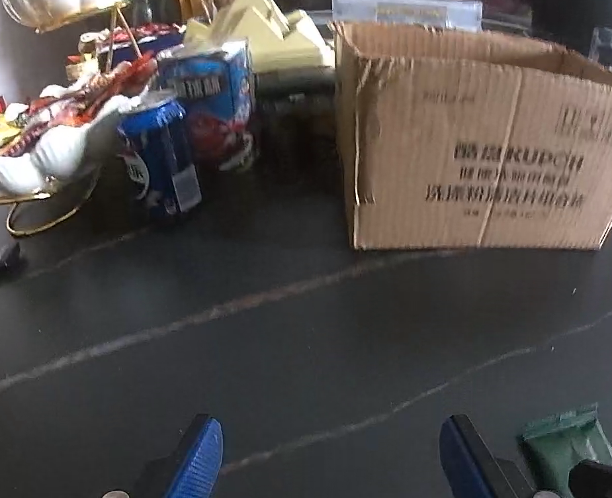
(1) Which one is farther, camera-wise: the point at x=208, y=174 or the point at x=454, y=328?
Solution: The point at x=208, y=174
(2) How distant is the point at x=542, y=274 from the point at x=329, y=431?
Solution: 20.9 centimetres
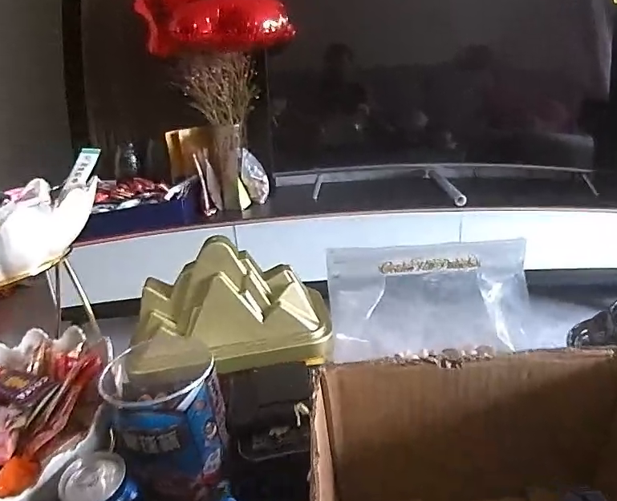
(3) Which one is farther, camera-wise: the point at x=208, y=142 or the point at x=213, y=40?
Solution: The point at x=208, y=142
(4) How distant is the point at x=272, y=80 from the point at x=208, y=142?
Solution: 28.0 centimetres
